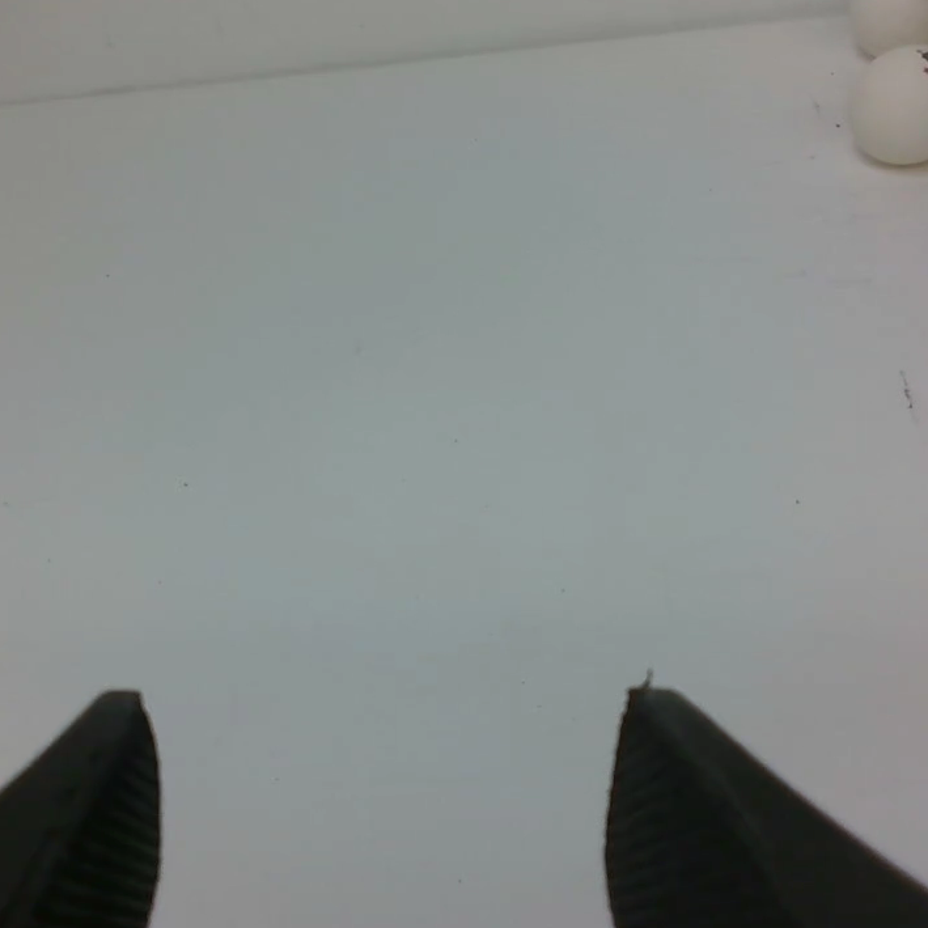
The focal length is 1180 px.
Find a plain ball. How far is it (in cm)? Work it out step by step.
Pixel: (909, 111)
Endpoints: (912, 46), (912, 164)
Size in pixels = 164 − 46 = 118 px
True size ≈ 3.9 cm
Depth = focal length × true size ÷ size in pixels = 1180 × 3.9 ÷ 118 = 39.0 cm
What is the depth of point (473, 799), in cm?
26.3
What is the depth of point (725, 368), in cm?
36.1
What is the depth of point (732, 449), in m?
0.335
